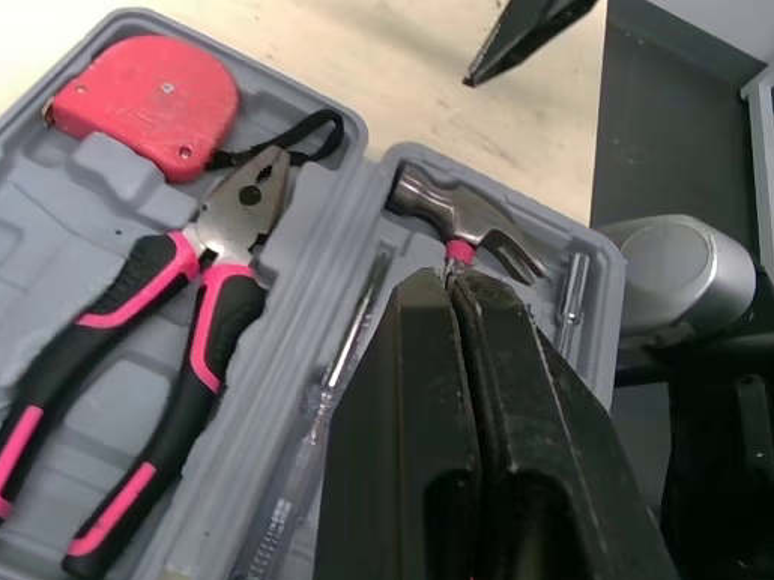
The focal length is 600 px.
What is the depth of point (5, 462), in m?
0.157
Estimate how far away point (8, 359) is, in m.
0.172
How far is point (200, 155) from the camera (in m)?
0.218
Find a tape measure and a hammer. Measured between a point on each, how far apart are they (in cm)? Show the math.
Tape measure: at (145, 104), depth ≈ 22.0 cm
Hammer: at (459, 211), depth ≈ 24.8 cm
Offset in the image plane ≈ 12.6 cm
Depth offset = 24.8 − 22.0 = 2.8 cm
Straight-line distance = √(offset in the image plane² + depth offset²) = √(12.6² + 2.8²) = 12.9 cm
